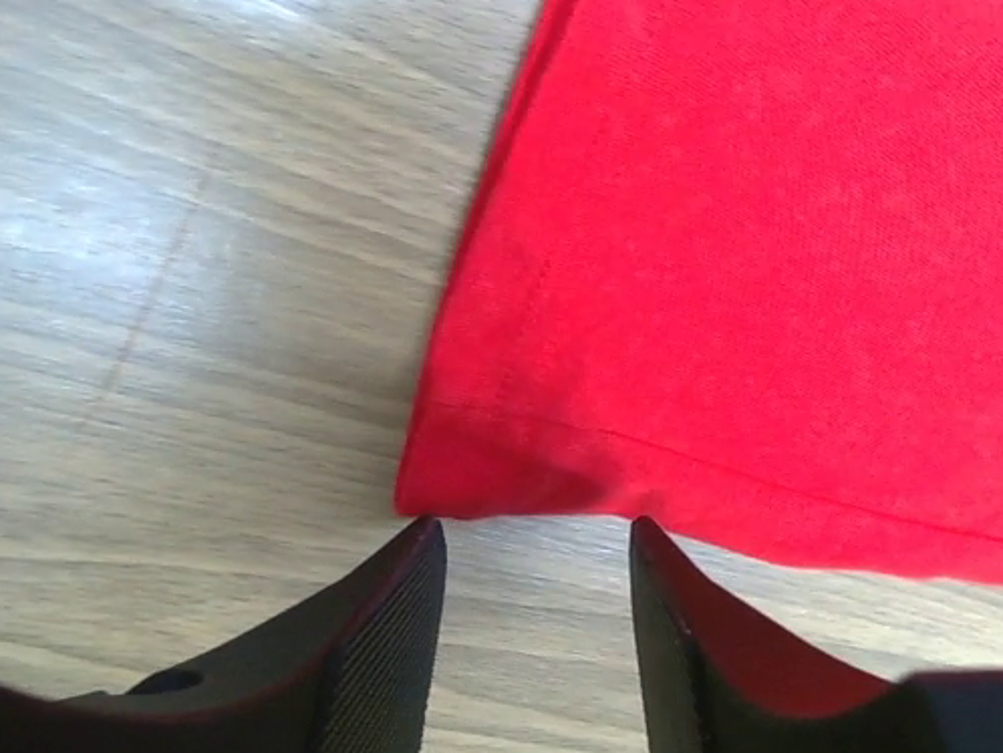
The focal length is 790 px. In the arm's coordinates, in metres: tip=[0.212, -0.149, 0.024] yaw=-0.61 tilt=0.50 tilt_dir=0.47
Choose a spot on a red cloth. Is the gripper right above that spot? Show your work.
Red cloth: at (826, 282)
Going straight down, the gripper lands at: (517, 504)
Gap right in the picture ~ 0.063 m
Gap up in the picture ~ 0.042 m
Picture right, in the arm's axes = (cos(yaw), sin(yaw)) = (cos(-0.61), sin(-0.61)) = (0.820, -0.573)
Picture up, in the arm's axes = (-sin(yaw), cos(yaw)) = (0.573, 0.820)
Move = gap right * picture right + gap up * picture up = 0.063 * (0.820, -0.573) + 0.042 * (0.573, 0.820) = (0.076, -0.002) m
Goal = tip + move = (0.212, -0.149) + (0.076, -0.002) = (0.288, -0.151) m
Length of the move = sqrt(0.076**2 + (-0.002)**2) = 0.076 m
Lined up (within 0.02 m)? 0.076 >= 0.02, so no
